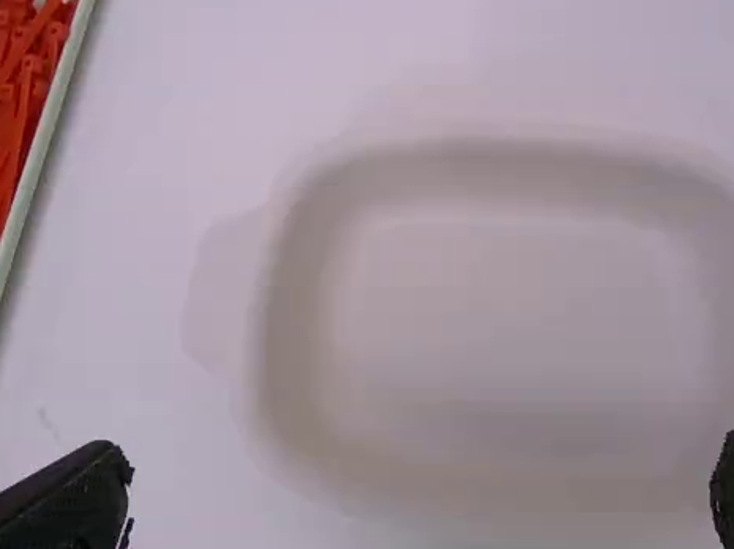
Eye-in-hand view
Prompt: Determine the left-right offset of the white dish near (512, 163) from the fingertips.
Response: 3.6 centimeters right.

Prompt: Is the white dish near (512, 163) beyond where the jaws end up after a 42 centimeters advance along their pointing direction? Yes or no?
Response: No.

